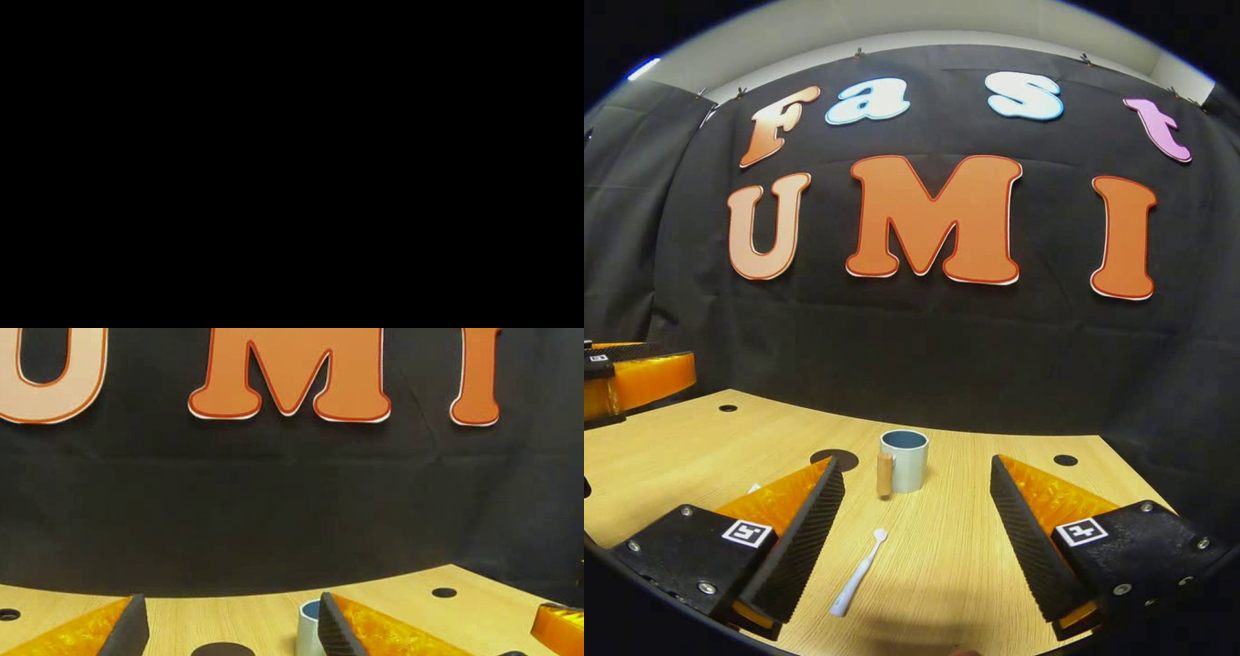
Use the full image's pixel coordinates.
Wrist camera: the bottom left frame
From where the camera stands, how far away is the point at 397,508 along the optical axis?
2.062 ft

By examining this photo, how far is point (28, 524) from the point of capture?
17.99 inches

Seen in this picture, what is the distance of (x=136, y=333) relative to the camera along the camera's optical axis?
1.387 feet

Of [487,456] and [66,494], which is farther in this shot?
[487,456]

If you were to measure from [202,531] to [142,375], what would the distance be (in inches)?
11.18

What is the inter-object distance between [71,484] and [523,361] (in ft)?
2.849

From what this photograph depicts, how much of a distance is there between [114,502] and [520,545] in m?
0.848

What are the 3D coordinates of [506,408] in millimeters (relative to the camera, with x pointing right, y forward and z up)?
(451, 617, 174)

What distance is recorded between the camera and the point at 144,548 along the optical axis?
1.688 ft

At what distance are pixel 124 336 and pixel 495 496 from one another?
0.788m

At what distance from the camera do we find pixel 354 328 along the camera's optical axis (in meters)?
0.508

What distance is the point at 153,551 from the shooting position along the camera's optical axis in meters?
0.520

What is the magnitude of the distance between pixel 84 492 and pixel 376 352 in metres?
0.531

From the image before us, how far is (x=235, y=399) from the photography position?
1.598 ft

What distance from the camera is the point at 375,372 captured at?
1.769 ft

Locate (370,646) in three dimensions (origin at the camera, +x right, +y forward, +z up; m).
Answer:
(0.027, 0.101, -0.056)

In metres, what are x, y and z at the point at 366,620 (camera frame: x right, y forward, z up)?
(0.028, 0.118, -0.052)

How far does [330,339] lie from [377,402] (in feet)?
0.457

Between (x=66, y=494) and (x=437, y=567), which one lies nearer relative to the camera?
(x=66, y=494)

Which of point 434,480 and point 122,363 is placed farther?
point 434,480

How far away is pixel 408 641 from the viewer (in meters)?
0.103
